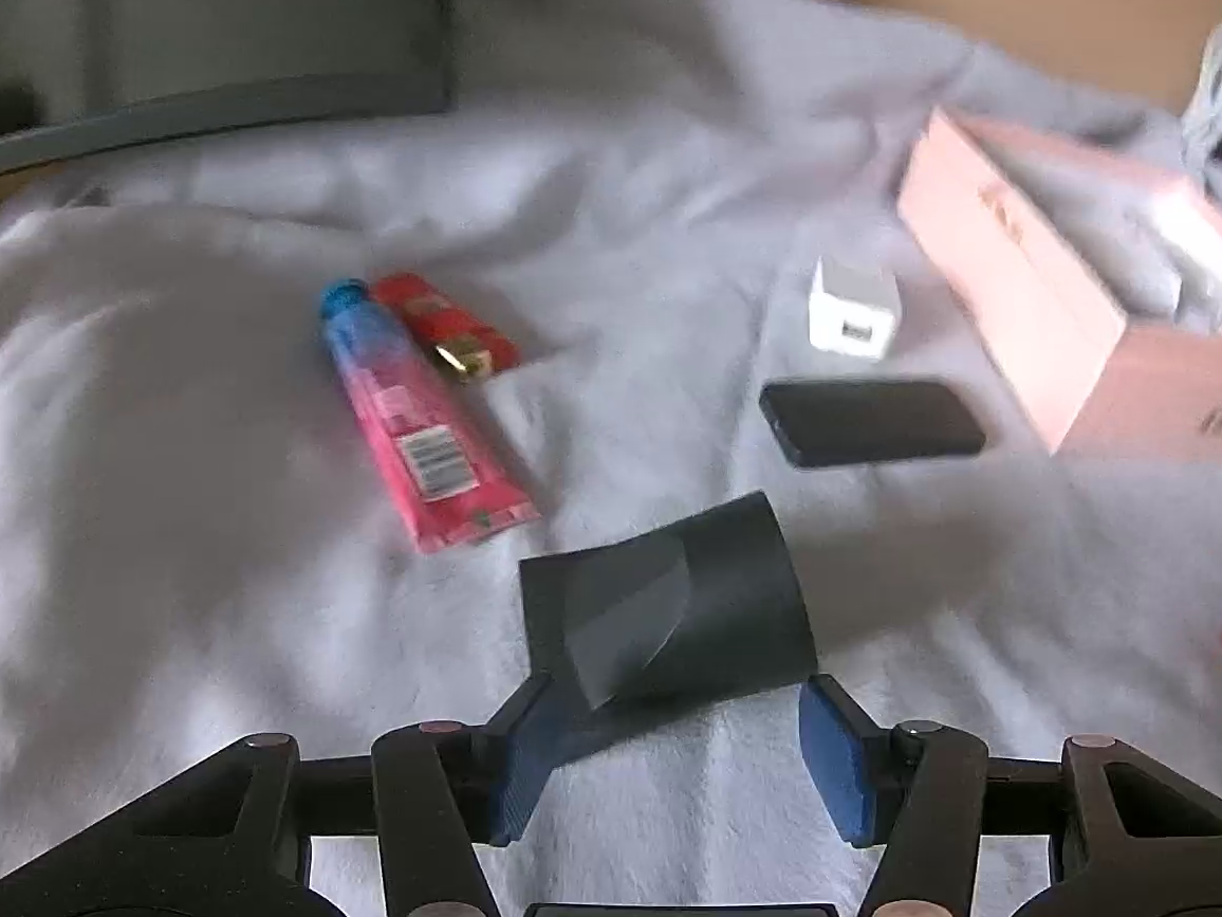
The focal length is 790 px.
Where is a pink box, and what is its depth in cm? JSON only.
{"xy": [1107, 377], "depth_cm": 26.4}
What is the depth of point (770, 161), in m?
0.36
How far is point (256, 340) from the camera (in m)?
0.24
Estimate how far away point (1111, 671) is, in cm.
22.1
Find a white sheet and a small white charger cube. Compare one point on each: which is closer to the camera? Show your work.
White sheet: pixel (114, 534), depth ≈ 17.8 cm
Small white charger cube: pixel (854, 300), depth ≈ 30.2 cm
Compare the depths: 17.8 < 30.2
Answer: white sheet
